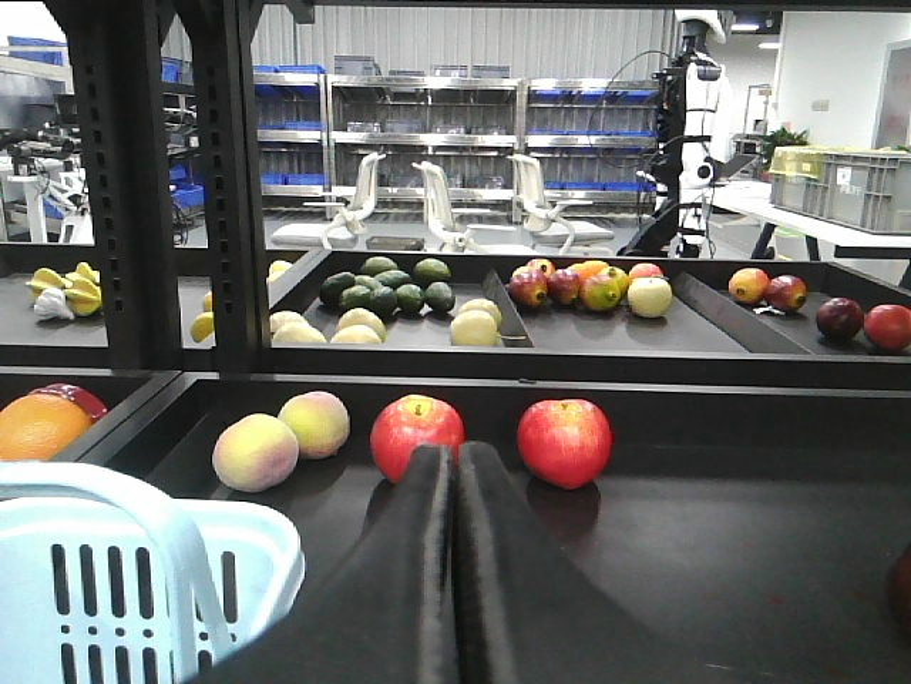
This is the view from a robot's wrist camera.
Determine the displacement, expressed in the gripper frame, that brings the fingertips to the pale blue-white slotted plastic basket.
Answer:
Left by 7.0 in; down by 8.5 in; forward by 8.8 in.
